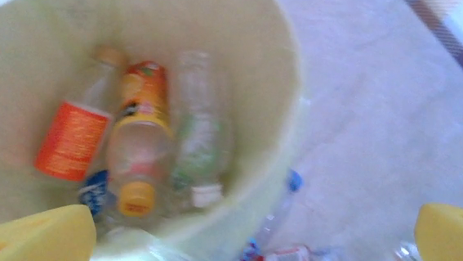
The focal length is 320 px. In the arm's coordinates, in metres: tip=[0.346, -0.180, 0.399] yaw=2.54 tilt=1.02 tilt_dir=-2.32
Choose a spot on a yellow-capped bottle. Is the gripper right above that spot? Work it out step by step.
Yellow-capped bottle: at (140, 148)
Where the gripper would land: (216, 254)
Gap right in the image ≈ -0.066 m
Gap up in the image ≈ 0.111 m
Image right, in the arm's axes = (cos(yaw), sin(yaw)) = (cos(2.54), sin(2.54)) = (-0.824, 0.566)
Image up, in the arm's axes = (-sin(yaw), cos(yaw)) = (-0.566, -0.824)
Move = gap right * image right + gap up * image up = -0.066 * (-0.824, 0.566) + 0.111 * (-0.566, -0.824) = (-0.008, -0.129) m
New position = tip + move = (0.346, -0.180) + (-0.008, -0.129) = (0.338, -0.309) m
Distance to move = sqrt((-0.008)^2 + (-0.129)^2) = 0.129 m
Lined up (within 0.02 m)? 0.129 >= 0.02, so no
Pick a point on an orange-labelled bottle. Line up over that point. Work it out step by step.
Orange-labelled bottle: at (73, 140)
Where the gripper would land: (216, 254)
Gap right in the image ≈ -0.135 m
Gap up in the image ≈ 0.119 m
Image right, in the arm's axes = (cos(yaw), sin(yaw)) = (cos(2.54), sin(2.54)) = (-0.824, 0.566)
Image up, in the arm's axes = (-sin(yaw), cos(yaw)) = (-0.566, -0.824)
Move = gap right * image right + gap up * image up = -0.135 * (-0.824, 0.566) + 0.119 * (-0.566, -0.824) = (0.044, -0.174) m
New position = tip + move = (0.346, -0.180) + (0.044, -0.174) = (0.390, -0.354) m
Distance to move = sqrt(0.044^2 + (-0.174)^2) = 0.179 m
Lined up already (within 0.02 m)? 0.179 >= 0.02, so no
